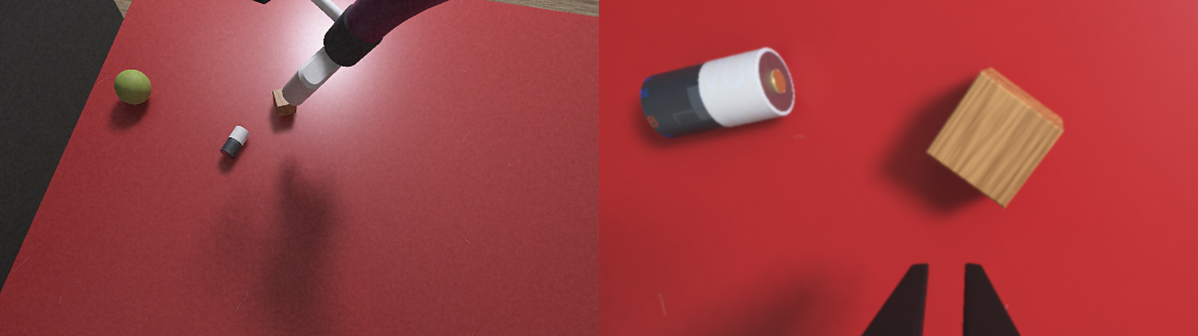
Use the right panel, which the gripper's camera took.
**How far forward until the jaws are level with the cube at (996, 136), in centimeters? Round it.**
Approximately 5cm

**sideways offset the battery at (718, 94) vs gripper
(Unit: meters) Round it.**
Left by 0.09m

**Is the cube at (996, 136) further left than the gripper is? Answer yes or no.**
No

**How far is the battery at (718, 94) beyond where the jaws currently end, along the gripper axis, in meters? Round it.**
Approximately 0.07m

